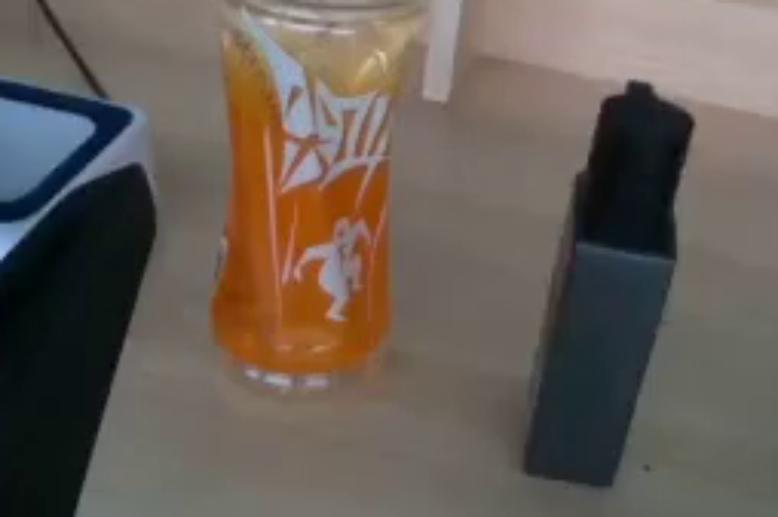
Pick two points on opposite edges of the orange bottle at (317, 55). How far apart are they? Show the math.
True size ≈ 6.0 cm
Edge pixels: (223, 53), (410, 57)
Apparent size = √((410 - 223)² + (57 - 53)²) = 187 px
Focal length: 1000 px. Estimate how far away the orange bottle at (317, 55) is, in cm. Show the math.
Distance = focal length · true size / apparent size = 1000 · 6.0 / 187 = 32.1 cm
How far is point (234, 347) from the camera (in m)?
0.378
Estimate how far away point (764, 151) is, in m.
0.623
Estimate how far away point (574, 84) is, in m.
0.669
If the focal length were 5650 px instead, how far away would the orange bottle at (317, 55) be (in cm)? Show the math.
Distance = focal length · true size / apparent size = 5650 · 6.0 / 187 = 181.3 cm
